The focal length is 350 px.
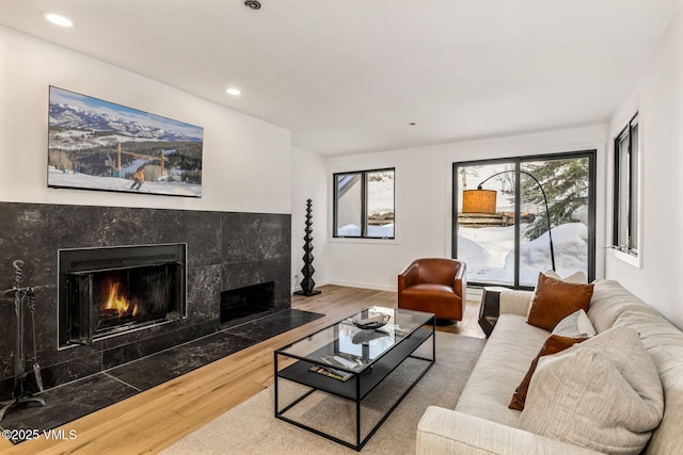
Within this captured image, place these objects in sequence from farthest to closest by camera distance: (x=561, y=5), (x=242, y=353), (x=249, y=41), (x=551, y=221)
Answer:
(x=551, y=221) > (x=242, y=353) > (x=249, y=41) > (x=561, y=5)

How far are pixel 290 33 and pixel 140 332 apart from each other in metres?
2.79

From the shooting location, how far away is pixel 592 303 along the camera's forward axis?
2455 mm

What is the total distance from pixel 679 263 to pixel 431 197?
385cm

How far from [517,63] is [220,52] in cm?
237

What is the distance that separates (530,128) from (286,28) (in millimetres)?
3799

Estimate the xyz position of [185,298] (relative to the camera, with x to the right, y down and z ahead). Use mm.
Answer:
(-1566, 716, 3484)

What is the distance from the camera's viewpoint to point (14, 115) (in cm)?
237

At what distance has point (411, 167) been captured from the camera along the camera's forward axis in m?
5.95

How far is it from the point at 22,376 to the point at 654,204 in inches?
178

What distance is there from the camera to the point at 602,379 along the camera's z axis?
101cm

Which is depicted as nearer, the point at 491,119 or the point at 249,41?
the point at 249,41

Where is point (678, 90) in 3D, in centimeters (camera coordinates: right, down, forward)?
(199, -82, 206)

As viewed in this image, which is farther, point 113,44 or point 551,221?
point 551,221

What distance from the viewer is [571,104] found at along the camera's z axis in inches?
150

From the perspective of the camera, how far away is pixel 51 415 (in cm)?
217

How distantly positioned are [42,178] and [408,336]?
287cm

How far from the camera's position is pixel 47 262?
251cm

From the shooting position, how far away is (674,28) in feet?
7.00

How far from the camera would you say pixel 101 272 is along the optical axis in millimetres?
2818

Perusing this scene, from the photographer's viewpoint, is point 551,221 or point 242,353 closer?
point 242,353

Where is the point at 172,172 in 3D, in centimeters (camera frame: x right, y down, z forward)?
(-161, -53, 332)

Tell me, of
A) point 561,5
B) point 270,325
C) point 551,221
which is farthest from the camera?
point 551,221
